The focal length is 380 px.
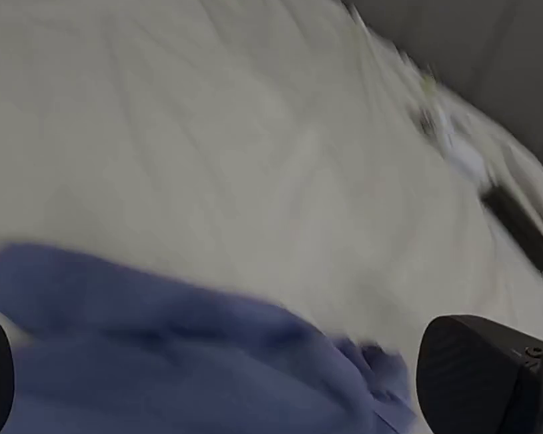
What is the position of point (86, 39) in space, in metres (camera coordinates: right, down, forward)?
(-0.284, -0.268, 0.485)

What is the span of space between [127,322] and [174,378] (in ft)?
0.187

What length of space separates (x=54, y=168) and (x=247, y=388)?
274mm

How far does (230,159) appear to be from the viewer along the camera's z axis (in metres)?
0.418

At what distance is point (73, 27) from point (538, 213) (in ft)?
2.622

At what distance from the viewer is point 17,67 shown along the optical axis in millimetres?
405

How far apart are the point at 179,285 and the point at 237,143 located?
0.199m

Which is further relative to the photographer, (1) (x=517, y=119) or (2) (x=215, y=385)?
(1) (x=517, y=119)

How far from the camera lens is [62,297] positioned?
265 millimetres

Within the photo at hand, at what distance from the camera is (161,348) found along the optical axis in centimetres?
27.3

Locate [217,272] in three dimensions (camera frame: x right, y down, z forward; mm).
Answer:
(-46, 50, 333)

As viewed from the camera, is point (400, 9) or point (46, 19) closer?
point (46, 19)

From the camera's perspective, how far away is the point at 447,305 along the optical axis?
0.383m

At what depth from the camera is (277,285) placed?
1.127 ft

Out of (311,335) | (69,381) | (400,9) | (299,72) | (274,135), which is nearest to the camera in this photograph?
(69,381)

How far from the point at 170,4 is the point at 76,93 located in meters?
0.344

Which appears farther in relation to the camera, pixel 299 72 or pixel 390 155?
pixel 299 72

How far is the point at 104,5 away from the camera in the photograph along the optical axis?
57.0cm

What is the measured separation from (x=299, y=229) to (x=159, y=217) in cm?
13.9

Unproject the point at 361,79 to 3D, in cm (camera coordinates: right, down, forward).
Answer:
(15.8, -22.6, 60.3)

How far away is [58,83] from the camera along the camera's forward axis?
1.340 ft

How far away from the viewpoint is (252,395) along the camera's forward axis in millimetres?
260

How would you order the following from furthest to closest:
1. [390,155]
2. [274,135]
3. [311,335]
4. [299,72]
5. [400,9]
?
1. [400,9]
2. [299,72]
3. [390,155]
4. [274,135]
5. [311,335]
